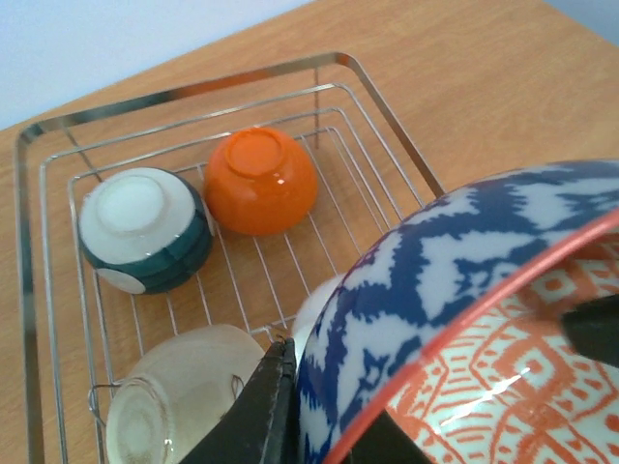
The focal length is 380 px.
**Which lies at a shorter distance from the camera: the surface at (394, 126) or the surface at (228, 349)?**
The surface at (228, 349) is closest.

**Distance, the surface at (235, 173) to the surface at (107, 254)? No need to be exact.**
About 124mm apart.

**Quick one: the surface at (216, 387) nearer the lens than the surface at (245, 333)? Return a boolean.**
true

**Is the surface at (491, 354) or the surface at (235, 173) the nearer one?**
Closer: the surface at (491, 354)

**How far is the surface at (107, 254) from where the picture was taken? No need to be exact.**
Looks like 299mm.

**Could you tell me how far apart the surface at (491, 354) and the surface at (394, 126) really are? No need to be exact.**
The distance is about 250mm.

